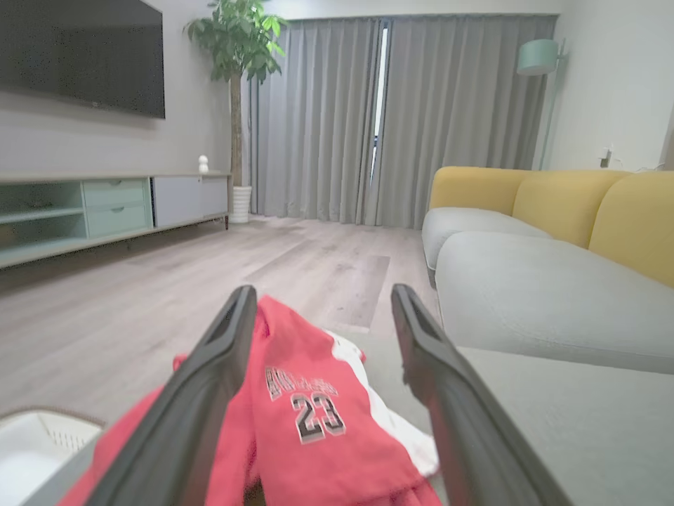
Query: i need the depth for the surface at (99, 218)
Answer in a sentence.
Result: The surface at (99, 218) has a depth from the camera of 172.0 centimetres.
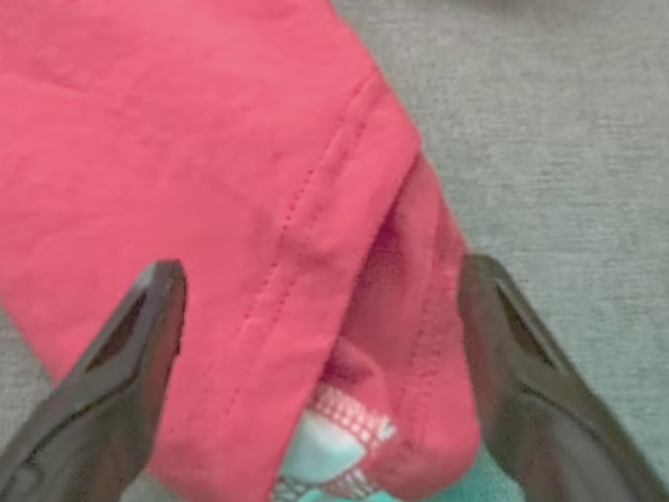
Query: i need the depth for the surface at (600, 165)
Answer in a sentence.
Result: The surface at (600, 165) has a depth from the camera of 16.6 centimetres.
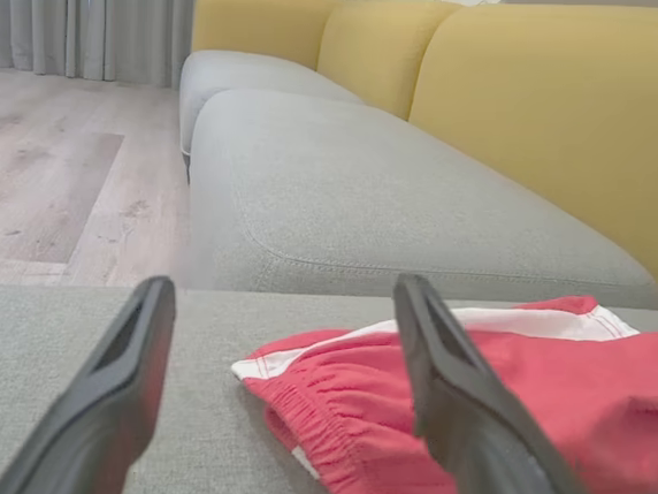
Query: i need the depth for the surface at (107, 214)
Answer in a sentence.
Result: The surface at (107, 214) has a depth from the camera of 142.6 centimetres.
